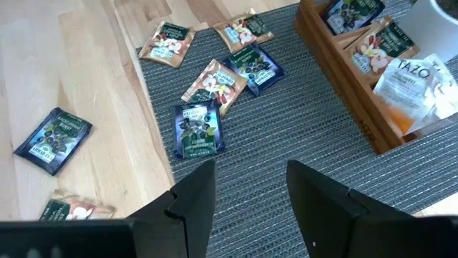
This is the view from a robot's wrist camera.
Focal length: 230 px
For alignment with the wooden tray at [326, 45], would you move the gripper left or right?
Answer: right
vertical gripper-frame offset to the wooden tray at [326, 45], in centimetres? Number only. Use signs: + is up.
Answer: +5.1
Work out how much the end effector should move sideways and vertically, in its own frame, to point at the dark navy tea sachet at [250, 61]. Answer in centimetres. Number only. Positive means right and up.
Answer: [+1.6, +2.7]
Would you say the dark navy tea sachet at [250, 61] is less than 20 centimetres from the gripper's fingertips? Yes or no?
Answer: no
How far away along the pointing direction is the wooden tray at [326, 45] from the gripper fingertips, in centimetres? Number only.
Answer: 24.7
